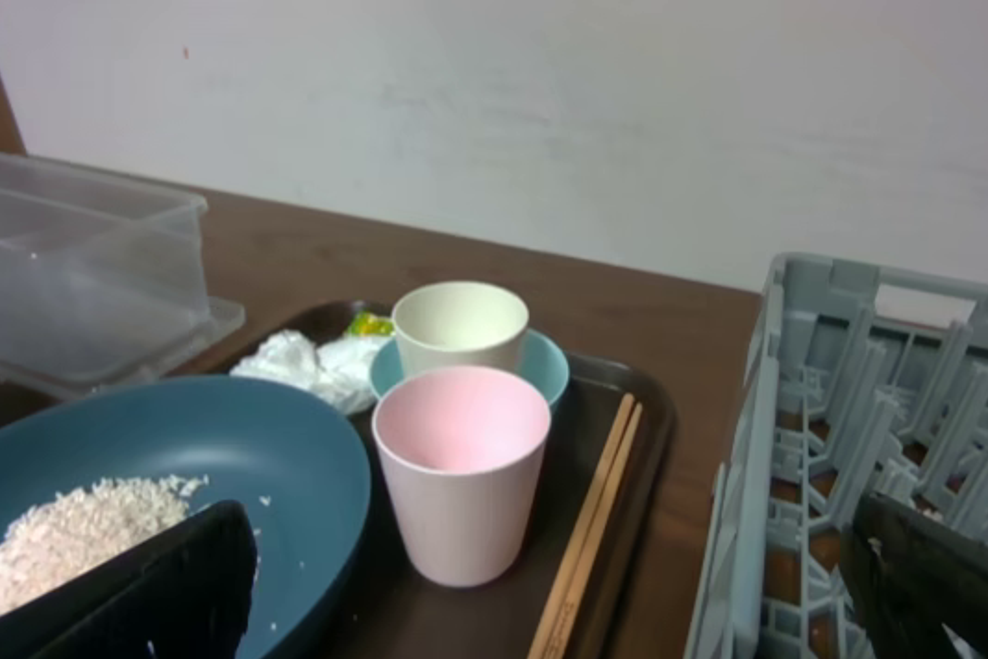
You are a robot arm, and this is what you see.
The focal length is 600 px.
If the end effector should aim straight at the black tray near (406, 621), what in-plane move is needed?
left 6.0 centimetres, down 15.7 centimetres
Where is the white cup near (459, 321) left-right relative to the gripper fingers, and how far?
left 4.8 centimetres
Would the hand remain short of the black tray following a 20 centimetres forward move along its axis? Reply YES or NO.
NO
Give me the range from the camera to the white cup near (459, 321).
35.8 centimetres
